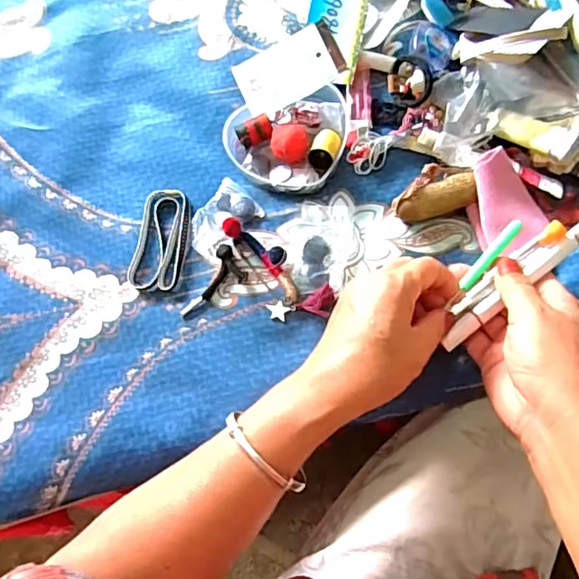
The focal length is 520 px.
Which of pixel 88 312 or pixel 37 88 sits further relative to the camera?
pixel 37 88

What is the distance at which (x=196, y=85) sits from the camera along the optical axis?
0.479 m

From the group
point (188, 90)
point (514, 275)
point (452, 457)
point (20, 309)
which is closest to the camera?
point (514, 275)

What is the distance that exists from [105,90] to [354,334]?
0.345 meters

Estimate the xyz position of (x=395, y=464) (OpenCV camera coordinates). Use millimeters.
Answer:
(85, 139, 414)

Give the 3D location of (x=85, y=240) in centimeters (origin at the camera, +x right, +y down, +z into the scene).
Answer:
(-17.3, -4.1, 44.8)

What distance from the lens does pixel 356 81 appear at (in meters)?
0.455

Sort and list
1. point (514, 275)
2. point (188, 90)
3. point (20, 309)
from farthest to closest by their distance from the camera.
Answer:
point (188, 90)
point (20, 309)
point (514, 275)

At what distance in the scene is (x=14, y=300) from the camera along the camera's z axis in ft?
1.433

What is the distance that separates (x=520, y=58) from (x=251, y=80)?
0.728 ft

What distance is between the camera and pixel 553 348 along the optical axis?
0.301 meters

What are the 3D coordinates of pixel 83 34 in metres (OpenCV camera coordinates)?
(-0.197, -0.244, 0.507)

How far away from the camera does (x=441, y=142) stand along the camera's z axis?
1.381 feet

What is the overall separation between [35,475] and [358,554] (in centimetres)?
24.6

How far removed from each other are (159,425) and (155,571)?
123 mm

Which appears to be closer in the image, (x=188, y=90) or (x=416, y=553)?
(x=416, y=553)

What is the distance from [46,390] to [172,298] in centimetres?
12.1

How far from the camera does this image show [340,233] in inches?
16.70

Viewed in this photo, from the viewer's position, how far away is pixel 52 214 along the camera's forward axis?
45.8 centimetres

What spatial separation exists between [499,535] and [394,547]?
0.079m

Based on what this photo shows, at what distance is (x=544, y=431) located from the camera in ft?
0.963

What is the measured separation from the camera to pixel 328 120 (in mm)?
455

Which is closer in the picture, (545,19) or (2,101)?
(545,19)
